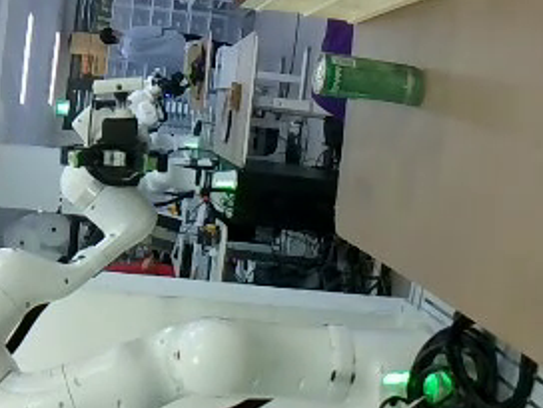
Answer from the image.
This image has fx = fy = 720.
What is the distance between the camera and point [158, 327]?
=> 192.5 centimeters
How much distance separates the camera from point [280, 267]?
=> 396.2 centimeters
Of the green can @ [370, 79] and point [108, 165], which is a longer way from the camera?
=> Point [108, 165]
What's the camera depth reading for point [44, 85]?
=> 648.2 centimeters
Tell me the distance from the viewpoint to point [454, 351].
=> 90.5 centimeters
